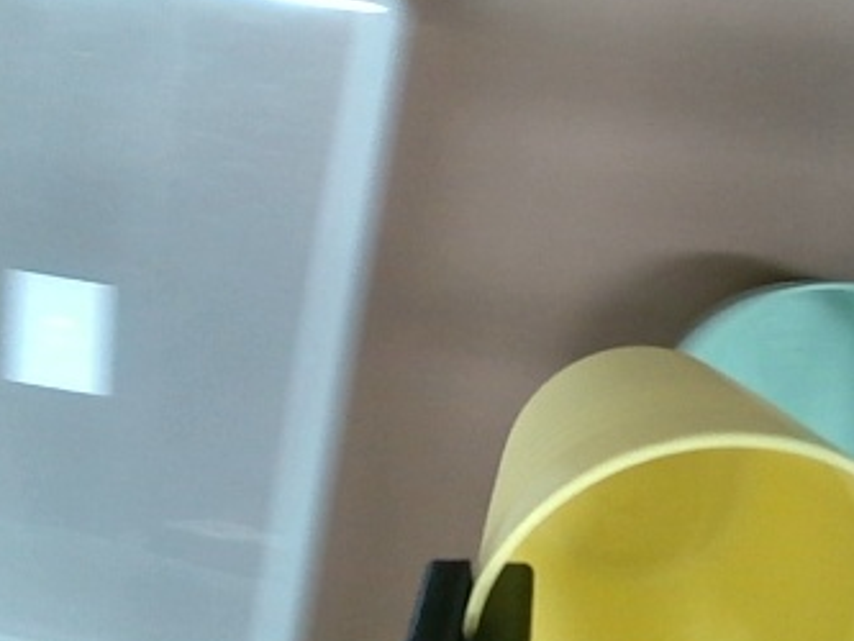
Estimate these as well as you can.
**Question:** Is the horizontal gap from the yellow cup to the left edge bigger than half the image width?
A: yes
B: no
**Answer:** A: yes

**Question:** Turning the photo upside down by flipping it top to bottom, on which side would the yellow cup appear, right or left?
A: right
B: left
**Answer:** A: right

